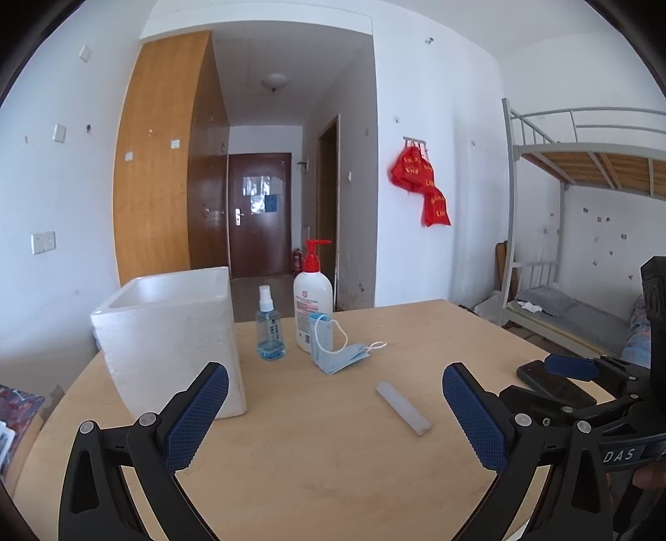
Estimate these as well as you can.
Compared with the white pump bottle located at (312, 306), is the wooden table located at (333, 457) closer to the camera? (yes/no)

yes

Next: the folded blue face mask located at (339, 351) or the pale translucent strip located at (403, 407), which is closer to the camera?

the pale translucent strip

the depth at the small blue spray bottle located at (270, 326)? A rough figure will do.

0.4 m

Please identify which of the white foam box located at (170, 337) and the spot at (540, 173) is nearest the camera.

the white foam box located at (170, 337)

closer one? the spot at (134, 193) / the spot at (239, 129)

the spot at (134, 193)

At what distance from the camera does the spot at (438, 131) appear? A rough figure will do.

1.6 m

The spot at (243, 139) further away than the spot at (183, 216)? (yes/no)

yes

